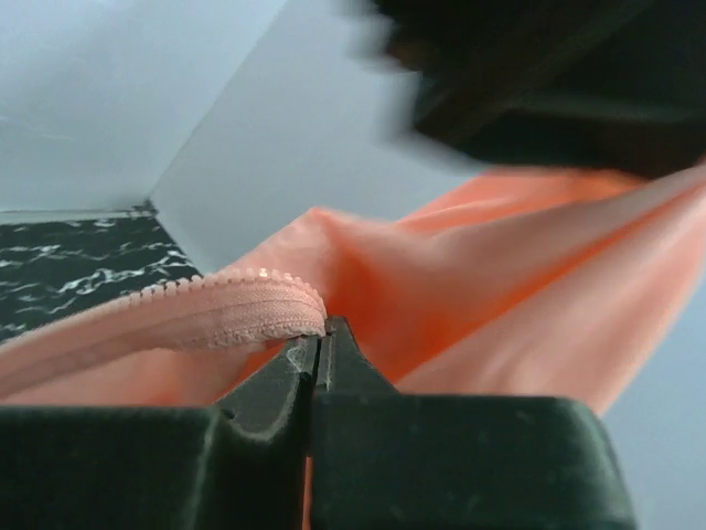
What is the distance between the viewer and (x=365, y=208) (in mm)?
794

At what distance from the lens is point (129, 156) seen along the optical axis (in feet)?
2.652

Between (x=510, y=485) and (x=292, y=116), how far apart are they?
0.838 m

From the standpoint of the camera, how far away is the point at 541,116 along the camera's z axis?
0.108m

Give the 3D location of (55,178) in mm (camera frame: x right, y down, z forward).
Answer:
(-458, -133, 727)

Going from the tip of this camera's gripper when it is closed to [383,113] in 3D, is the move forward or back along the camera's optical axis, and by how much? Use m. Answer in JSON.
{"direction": "forward", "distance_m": 0.613}

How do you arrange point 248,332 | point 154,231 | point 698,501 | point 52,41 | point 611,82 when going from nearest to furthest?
point 611,82
point 248,332
point 52,41
point 698,501
point 154,231

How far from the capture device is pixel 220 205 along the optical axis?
889mm

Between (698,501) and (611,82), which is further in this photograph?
(698,501)

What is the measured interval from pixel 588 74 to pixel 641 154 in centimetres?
3.5

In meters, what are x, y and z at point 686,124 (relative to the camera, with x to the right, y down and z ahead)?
(0.073, -0.031, 0.104)

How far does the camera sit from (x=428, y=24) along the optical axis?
9.0cm

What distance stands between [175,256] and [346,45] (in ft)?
1.538

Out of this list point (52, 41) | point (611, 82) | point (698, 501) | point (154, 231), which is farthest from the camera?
point (154, 231)

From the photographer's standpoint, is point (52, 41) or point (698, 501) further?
point (698, 501)

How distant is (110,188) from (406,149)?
1.716ft

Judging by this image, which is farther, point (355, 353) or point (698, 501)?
point (698, 501)

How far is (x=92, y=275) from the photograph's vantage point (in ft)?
2.273

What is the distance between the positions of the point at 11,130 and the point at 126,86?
16.0cm

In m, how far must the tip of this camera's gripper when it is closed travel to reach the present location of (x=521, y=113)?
0.083

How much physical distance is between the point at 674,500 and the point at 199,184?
3.040 ft

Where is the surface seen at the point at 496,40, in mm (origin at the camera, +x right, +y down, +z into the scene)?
(25, -38, 82)

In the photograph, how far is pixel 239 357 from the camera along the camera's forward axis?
0.129 meters

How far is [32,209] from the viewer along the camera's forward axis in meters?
0.743

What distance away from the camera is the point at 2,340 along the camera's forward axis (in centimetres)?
53.1

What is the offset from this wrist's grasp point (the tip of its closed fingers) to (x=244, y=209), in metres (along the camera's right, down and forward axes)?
(-0.189, -0.121, 0.722)

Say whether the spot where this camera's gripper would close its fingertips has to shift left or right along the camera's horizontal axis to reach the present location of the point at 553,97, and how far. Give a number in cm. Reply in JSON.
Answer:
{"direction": "right", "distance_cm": 4.9}
